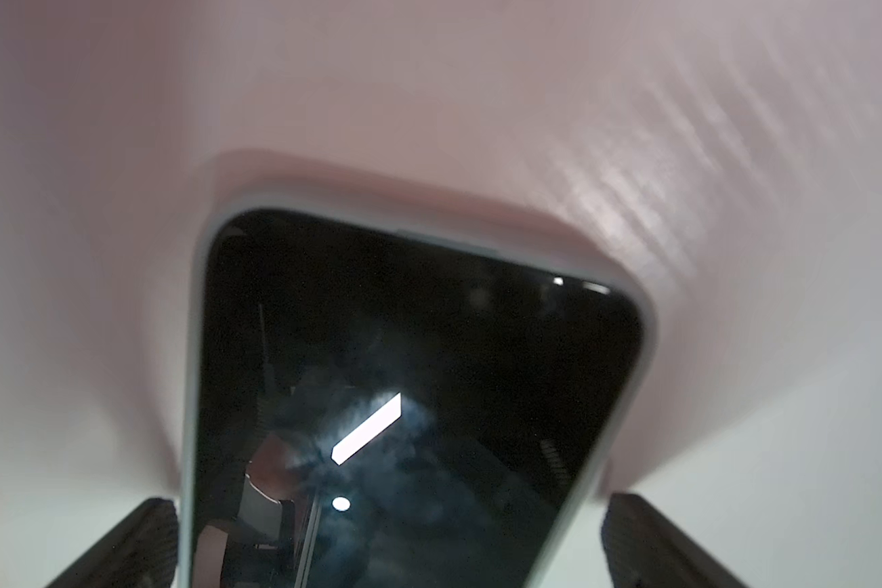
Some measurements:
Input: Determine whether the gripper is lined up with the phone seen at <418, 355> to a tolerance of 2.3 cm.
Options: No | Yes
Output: No
